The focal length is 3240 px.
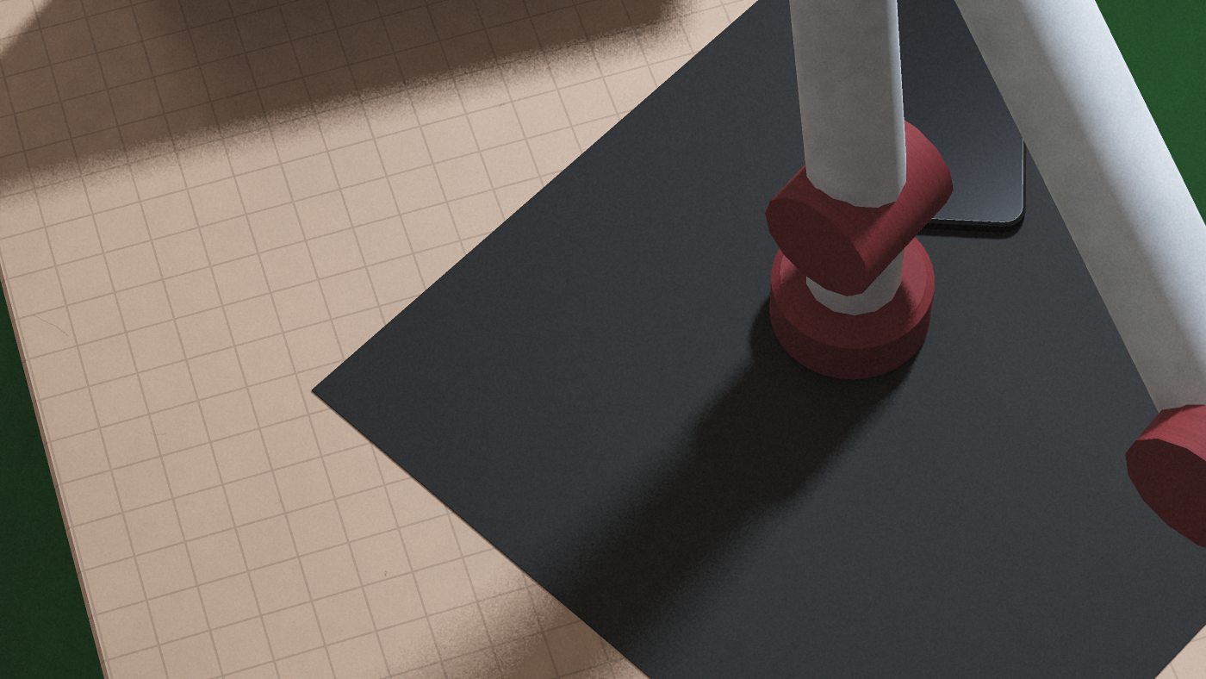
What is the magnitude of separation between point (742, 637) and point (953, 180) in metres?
0.259

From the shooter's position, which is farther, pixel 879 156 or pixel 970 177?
pixel 970 177

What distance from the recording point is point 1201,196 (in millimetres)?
2576

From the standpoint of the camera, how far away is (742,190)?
1.558m

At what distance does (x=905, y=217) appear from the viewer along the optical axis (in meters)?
1.419

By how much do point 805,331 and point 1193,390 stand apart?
1.145 feet

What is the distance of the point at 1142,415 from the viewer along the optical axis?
148.8 centimetres

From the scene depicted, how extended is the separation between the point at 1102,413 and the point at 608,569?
0.787 ft

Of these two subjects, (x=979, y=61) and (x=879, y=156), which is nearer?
(x=879, y=156)

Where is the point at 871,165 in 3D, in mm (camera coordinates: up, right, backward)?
(74, 115, -1386)

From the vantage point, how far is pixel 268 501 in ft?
4.840

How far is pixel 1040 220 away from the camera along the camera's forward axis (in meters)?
1.546

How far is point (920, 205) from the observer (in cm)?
142.4

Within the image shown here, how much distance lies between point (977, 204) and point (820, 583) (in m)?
0.213

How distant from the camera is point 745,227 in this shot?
1.547 metres

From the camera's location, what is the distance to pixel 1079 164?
1144 millimetres

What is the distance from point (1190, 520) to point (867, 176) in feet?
0.906

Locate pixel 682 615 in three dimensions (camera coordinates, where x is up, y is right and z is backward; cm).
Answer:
(-12.3, 3.5, -144.0)

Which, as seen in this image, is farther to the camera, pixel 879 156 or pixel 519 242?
pixel 519 242

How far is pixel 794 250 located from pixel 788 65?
0.180 metres

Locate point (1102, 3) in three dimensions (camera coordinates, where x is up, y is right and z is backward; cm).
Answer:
(27.8, 41.2, -267.8)
